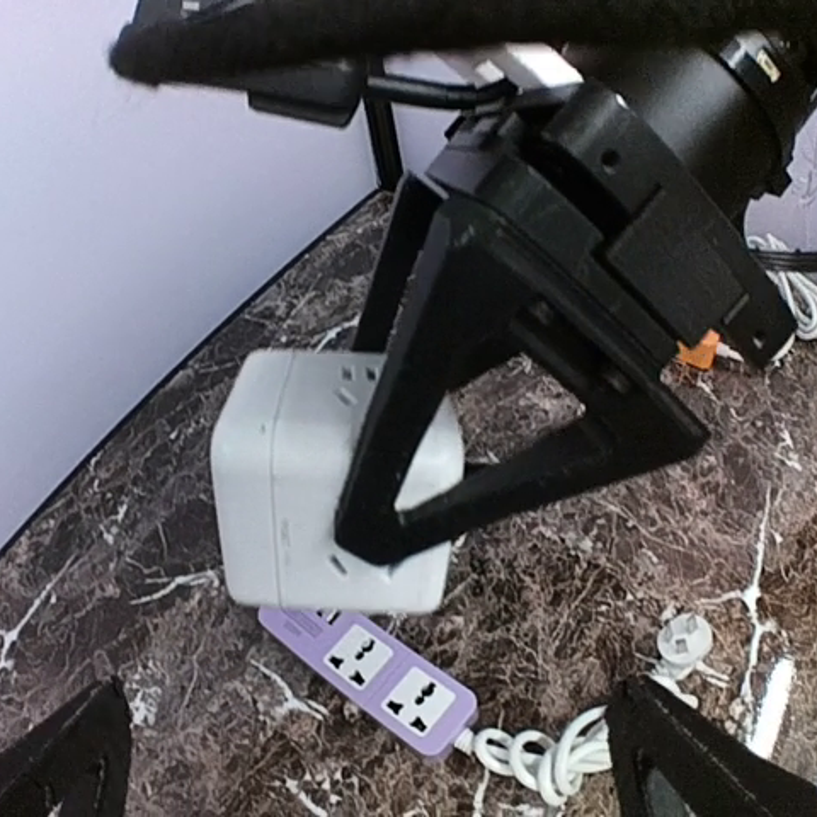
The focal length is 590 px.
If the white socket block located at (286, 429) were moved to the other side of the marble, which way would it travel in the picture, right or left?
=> right
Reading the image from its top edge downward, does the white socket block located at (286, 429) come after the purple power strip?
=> no
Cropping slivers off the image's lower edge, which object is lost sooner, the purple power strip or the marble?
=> the purple power strip
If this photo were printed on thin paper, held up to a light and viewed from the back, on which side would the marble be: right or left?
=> left
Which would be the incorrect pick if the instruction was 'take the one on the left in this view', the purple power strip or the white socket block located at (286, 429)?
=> the purple power strip
